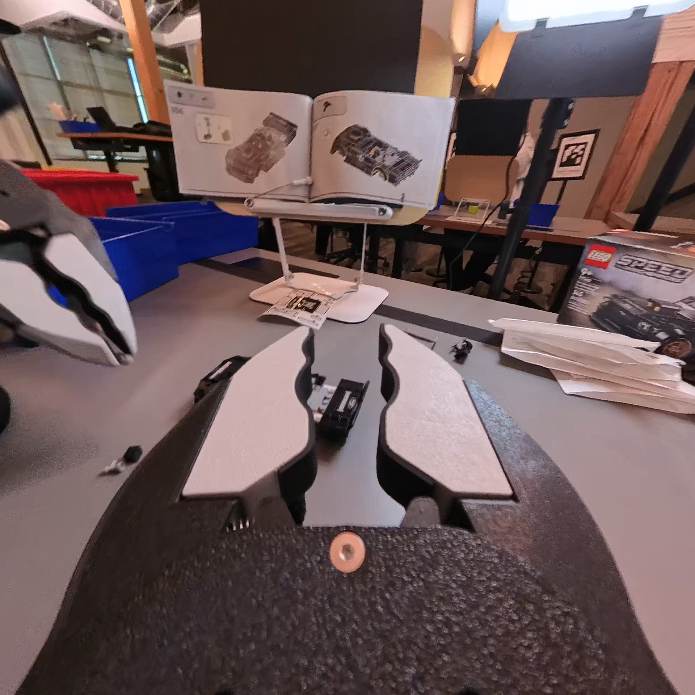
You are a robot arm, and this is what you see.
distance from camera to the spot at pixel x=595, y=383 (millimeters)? Maybe 333mm.
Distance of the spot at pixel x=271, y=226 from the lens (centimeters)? Depth: 262.6cm.
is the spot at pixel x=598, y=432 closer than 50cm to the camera yes
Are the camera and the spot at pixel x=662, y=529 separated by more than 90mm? yes
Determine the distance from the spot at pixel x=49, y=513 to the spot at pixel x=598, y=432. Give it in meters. Approximately 0.456m.
